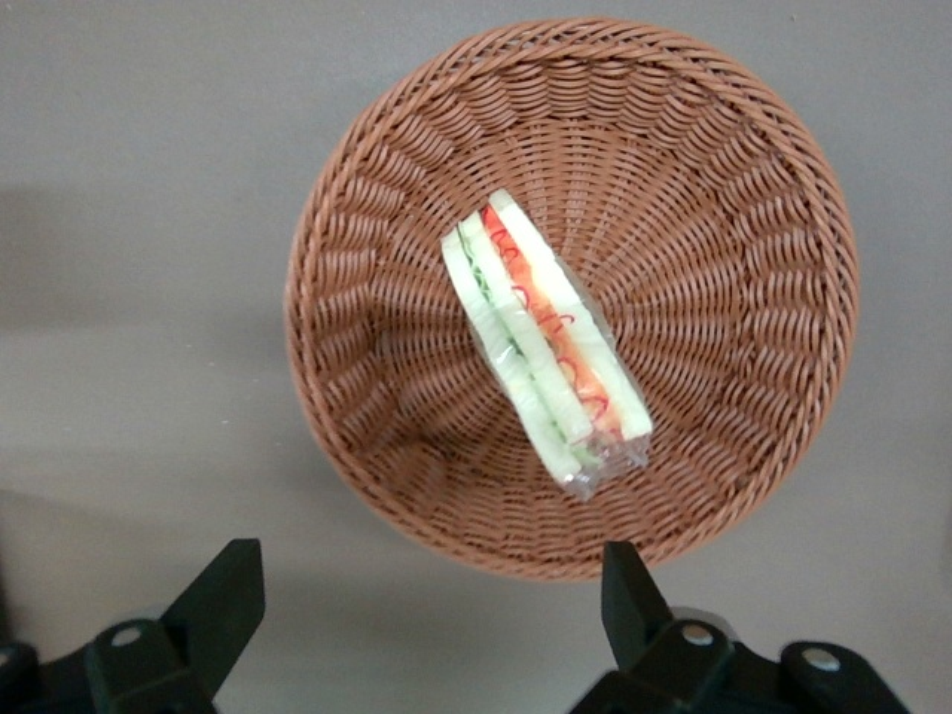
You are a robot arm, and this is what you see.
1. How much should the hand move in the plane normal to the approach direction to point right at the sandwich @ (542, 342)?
The gripper should go 0.039 meters to the right and 0.047 meters up.
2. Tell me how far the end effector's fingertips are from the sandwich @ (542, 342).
Roughly 0.113 meters.
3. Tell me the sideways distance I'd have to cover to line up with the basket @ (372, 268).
Estimate: 0.048 meters to the left.
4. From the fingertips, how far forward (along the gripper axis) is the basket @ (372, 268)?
That'd be 0.184 meters.
